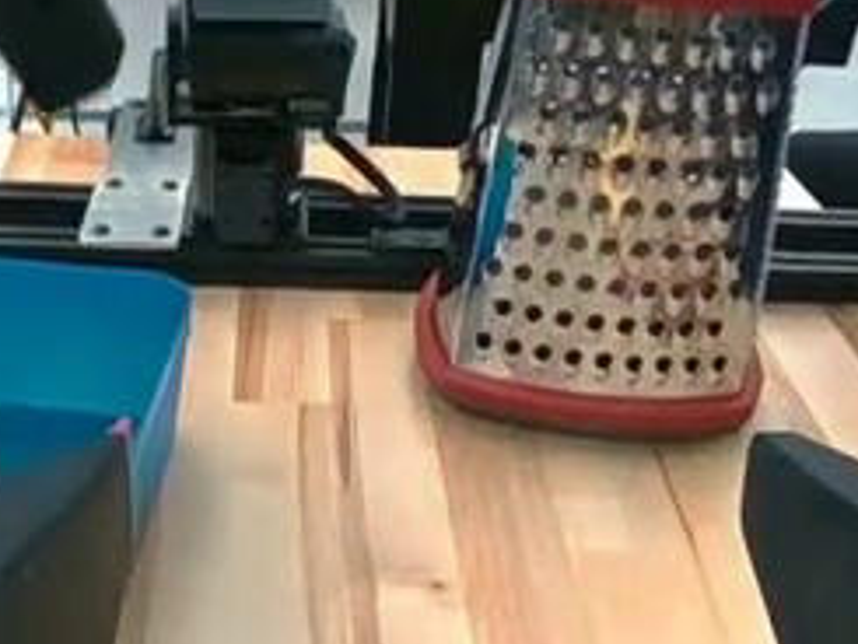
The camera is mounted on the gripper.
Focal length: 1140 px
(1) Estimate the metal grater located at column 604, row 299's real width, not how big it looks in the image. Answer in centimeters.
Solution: It measures about 11.4 cm.
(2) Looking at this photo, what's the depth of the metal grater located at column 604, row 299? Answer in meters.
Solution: 0.464 m.
